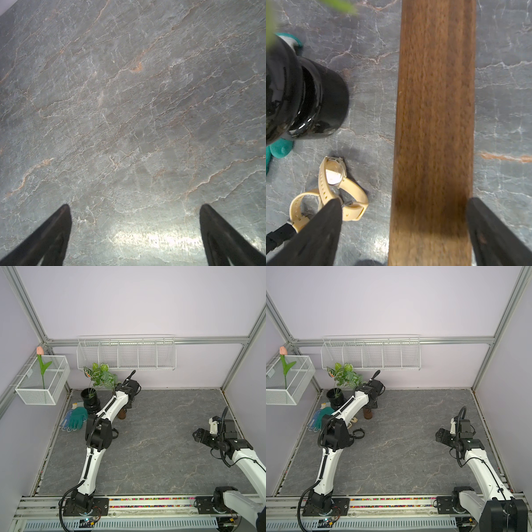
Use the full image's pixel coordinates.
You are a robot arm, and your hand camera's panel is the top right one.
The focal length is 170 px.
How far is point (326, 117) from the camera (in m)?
0.196
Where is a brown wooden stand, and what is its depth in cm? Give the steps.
Location: (434, 94)
Opposite edges: (396, 113), (474, 115)
Apparent span = sqrt((474 - 396)**2 + (115 - 113)**2) = 78 px
Real span ~ 4.7 cm
Distance = focal length * real span / apparent span = 170 * 4.7 / 78 = 10.2 cm
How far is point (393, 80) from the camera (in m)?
0.209
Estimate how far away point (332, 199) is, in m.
0.090
